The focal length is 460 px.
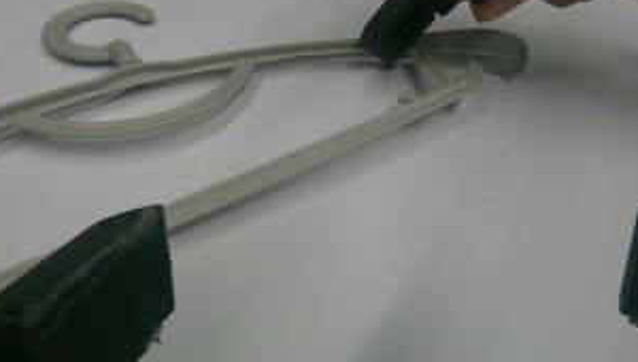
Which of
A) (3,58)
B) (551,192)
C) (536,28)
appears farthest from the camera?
(536,28)

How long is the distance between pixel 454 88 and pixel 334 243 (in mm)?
130

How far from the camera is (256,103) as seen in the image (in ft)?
0.862

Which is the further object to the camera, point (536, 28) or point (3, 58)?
point (536, 28)

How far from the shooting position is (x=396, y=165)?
0.240m

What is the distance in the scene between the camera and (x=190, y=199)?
213mm

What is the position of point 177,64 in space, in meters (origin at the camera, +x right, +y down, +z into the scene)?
(-0.080, -0.066, 0.272)

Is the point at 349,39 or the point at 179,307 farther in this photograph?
the point at 349,39

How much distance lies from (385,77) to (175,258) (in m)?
0.168

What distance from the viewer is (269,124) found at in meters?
0.252

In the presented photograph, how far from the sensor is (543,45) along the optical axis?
0.328 metres

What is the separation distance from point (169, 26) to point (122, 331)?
0.884 ft

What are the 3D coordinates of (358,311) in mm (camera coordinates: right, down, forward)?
(16, 53, 184)

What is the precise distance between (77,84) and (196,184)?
9.0 centimetres

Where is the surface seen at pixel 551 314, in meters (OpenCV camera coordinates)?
(0.100, 0.057, 0.189)

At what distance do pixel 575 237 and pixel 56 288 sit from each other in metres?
0.223

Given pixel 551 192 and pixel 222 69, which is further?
pixel 222 69

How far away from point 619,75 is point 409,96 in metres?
0.167

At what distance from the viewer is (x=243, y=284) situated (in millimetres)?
189

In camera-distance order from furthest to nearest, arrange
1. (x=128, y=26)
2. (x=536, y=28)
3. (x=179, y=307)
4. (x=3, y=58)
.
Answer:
(x=536, y=28) → (x=128, y=26) → (x=3, y=58) → (x=179, y=307)

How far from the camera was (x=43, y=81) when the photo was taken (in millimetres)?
261

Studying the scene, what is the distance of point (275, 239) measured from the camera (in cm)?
20.4

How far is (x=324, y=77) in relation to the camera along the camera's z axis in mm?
283
